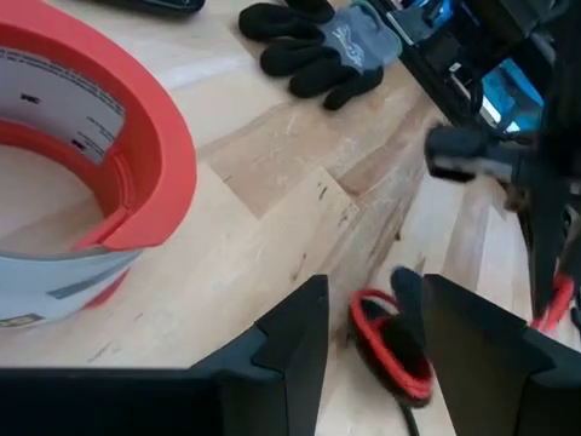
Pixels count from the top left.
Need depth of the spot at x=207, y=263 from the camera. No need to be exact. 19 cm
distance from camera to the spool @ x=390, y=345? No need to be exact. 21 cm
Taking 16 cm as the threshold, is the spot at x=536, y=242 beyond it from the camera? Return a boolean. true
